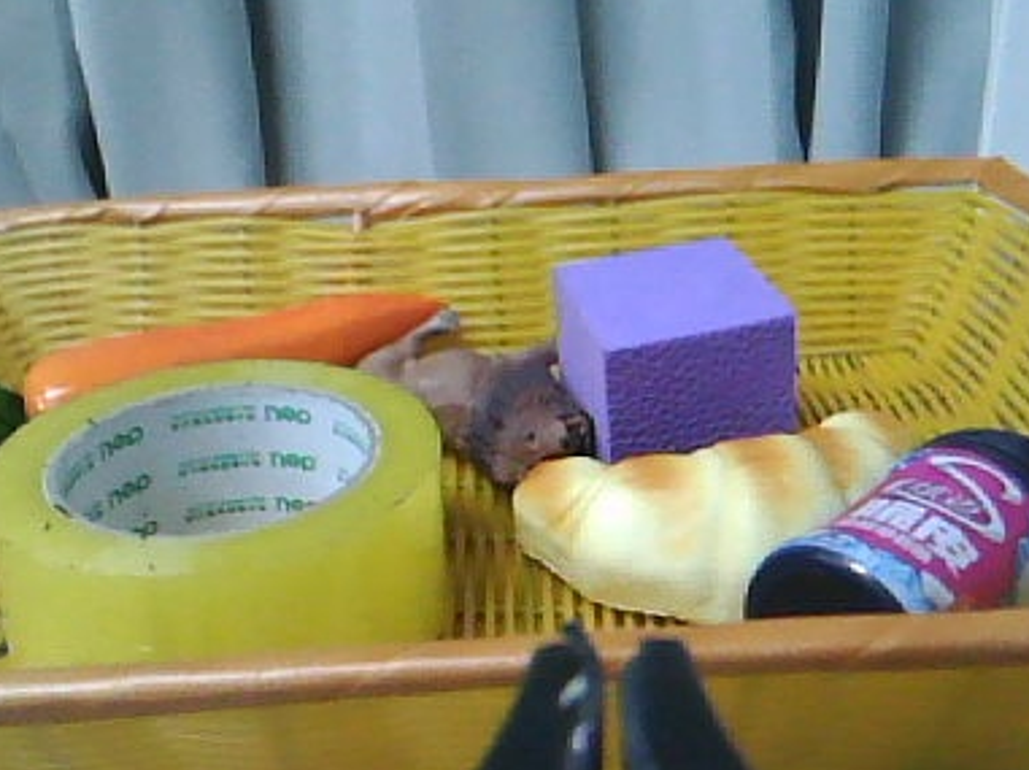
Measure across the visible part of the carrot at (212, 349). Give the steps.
True size: about 13.2 cm
Opposite edges: (26, 379), (434, 314)
Size in the image = sqrt((434 - 26)^2 + (379 - 314)^2) = 413 px
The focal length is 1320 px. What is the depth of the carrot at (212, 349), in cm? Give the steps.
Distance = focal length * true size / size in the image = 1320 * 13.2 / 413 = 42.2 cm
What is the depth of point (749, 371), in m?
0.386
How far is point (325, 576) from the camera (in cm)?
29.2
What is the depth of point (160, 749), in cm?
24.8
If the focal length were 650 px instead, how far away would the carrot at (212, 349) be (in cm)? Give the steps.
Distance = focal length * true size / size in the image = 650 * 13.2 / 413 = 20.8 cm
